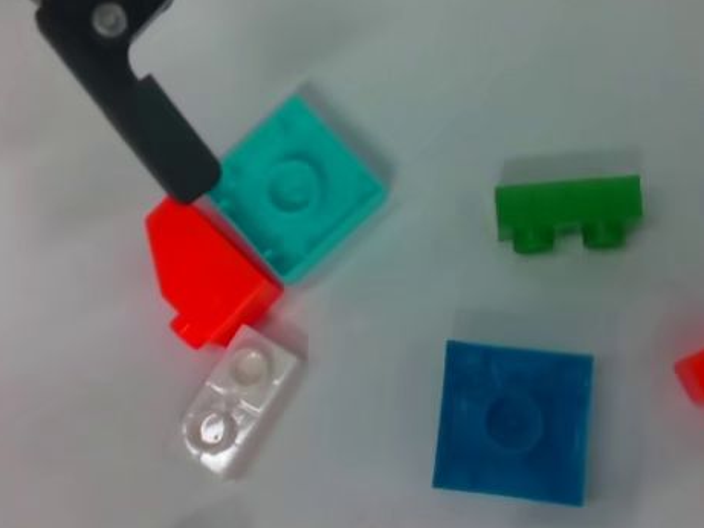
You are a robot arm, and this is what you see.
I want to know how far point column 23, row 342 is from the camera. About 22.8 cm.
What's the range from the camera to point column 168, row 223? About 21.1 cm.
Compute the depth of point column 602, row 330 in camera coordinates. About 20.8 cm.
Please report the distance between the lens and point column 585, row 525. About 20.2 cm.
